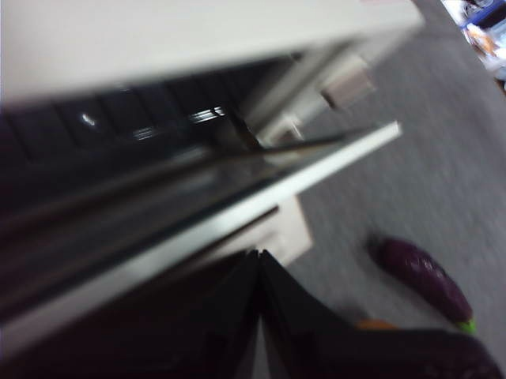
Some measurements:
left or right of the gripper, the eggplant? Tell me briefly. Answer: Hmm, right.
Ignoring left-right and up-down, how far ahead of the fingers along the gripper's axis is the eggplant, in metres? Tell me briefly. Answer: About 0.234 meters.
